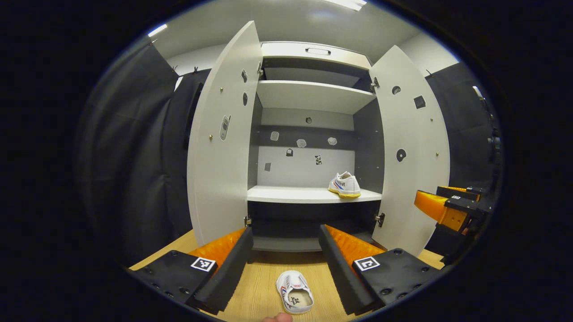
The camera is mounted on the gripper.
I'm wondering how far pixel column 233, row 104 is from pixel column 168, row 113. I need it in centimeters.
90.6 cm
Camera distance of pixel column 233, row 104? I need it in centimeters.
26.3 cm
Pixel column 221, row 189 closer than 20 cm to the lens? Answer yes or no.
no
